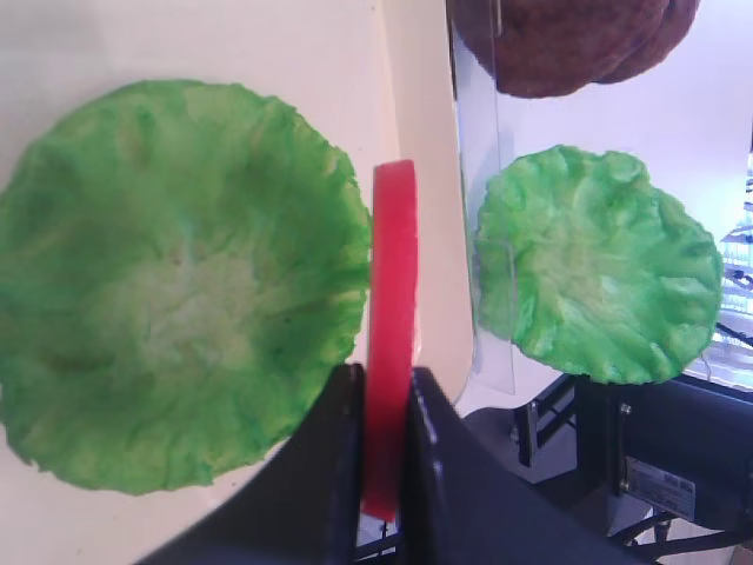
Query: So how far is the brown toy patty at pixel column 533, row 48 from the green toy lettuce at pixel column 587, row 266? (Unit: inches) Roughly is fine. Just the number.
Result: 4
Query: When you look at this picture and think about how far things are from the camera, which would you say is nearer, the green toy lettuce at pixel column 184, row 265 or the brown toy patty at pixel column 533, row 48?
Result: green toy lettuce
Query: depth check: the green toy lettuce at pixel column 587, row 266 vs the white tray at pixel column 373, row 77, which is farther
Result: green toy lettuce
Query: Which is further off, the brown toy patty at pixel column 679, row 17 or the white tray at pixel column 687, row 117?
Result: white tray
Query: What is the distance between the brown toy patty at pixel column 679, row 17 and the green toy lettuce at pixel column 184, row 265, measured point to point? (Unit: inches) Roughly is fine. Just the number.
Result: 7
